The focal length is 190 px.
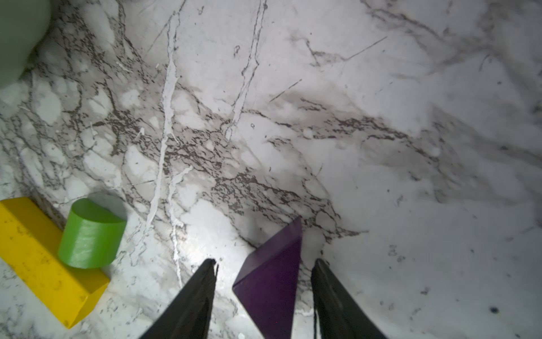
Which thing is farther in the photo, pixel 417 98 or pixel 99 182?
pixel 99 182

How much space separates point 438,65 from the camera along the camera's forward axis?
0.320 ft

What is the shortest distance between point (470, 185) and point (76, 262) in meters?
0.225

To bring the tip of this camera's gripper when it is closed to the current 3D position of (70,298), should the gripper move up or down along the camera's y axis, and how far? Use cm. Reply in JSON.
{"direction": "down", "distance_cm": 2.8}

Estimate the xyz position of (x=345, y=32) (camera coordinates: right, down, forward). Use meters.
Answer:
(0.044, -0.068, 0.104)

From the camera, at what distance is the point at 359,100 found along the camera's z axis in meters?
0.104

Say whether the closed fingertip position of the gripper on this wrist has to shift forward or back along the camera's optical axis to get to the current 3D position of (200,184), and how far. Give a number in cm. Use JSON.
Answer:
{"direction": "forward", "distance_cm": 2.4}

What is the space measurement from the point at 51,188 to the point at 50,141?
1.24 inches

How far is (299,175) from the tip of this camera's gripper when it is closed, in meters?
0.051

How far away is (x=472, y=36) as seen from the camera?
0.095m

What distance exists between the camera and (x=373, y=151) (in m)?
0.103

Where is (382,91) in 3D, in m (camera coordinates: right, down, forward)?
(0.063, -0.037, 0.102)

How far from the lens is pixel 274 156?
0.112 metres

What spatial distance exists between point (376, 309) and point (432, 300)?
0.028 meters

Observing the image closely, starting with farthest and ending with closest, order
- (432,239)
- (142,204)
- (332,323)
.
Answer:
(142,204) > (432,239) > (332,323)

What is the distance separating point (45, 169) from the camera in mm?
138

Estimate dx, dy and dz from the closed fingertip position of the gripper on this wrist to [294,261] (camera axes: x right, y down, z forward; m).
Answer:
(0.012, -0.012, -0.013)

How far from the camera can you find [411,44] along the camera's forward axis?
0.099m

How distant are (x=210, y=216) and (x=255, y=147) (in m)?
0.049

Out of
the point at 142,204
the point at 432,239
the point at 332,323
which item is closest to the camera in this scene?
the point at 332,323

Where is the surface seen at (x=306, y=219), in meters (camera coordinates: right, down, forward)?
(0.024, 0.029, 0.109)

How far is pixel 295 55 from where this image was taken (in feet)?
0.357

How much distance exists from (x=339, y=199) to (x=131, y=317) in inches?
6.15

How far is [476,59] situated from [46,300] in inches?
11.04

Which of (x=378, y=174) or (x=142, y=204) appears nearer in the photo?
(x=378, y=174)

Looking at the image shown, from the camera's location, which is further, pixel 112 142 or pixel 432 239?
pixel 112 142

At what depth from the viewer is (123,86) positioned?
12.7cm
